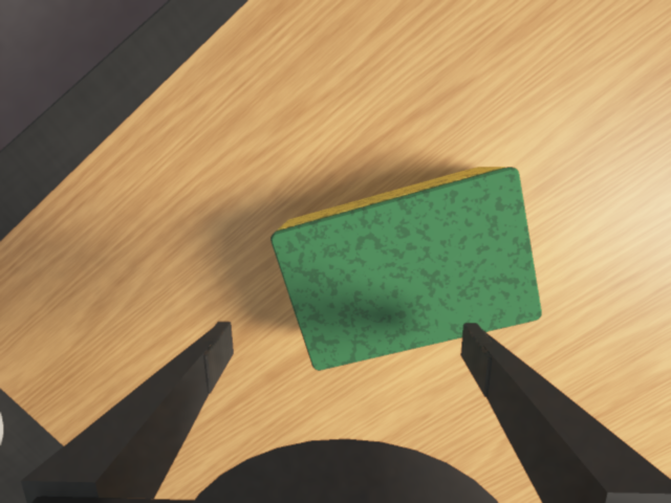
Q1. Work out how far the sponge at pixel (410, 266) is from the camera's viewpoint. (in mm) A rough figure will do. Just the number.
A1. 151

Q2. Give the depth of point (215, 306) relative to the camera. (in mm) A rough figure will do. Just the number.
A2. 202

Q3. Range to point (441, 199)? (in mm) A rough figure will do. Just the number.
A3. 144

